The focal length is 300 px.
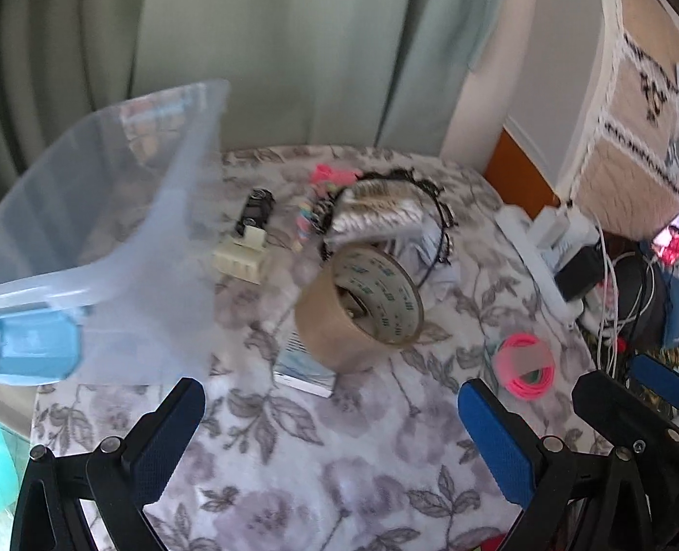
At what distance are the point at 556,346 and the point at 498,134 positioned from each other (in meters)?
0.380

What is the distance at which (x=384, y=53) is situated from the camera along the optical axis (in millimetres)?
335

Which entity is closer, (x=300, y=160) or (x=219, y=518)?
(x=219, y=518)

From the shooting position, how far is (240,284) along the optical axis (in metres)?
0.288

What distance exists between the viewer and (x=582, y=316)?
300mm

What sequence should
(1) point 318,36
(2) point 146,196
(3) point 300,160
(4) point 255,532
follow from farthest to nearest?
(3) point 300,160 → (2) point 146,196 → (1) point 318,36 → (4) point 255,532

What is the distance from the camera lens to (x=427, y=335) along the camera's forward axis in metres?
0.271

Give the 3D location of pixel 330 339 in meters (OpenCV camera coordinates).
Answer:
(-0.006, 0.044, 0.204)

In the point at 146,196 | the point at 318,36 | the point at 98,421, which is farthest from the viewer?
the point at 146,196

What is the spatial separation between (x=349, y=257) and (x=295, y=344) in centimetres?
8.1

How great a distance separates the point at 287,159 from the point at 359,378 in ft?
1.170

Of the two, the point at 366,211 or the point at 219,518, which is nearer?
the point at 219,518

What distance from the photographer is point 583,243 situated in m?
0.299

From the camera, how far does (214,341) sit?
247 millimetres

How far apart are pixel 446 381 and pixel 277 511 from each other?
17.8cm

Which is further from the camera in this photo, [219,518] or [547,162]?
[547,162]

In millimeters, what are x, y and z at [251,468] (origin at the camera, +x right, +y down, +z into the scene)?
(-66, 143, 182)

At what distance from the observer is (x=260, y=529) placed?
0.149 m

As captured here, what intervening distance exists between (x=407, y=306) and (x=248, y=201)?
0.741 ft

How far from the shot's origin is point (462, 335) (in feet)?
0.902

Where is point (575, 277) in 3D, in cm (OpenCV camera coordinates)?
(28.6, -0.2, 28.0)

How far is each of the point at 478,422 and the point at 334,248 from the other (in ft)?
0.704

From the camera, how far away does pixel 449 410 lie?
0.736 feet
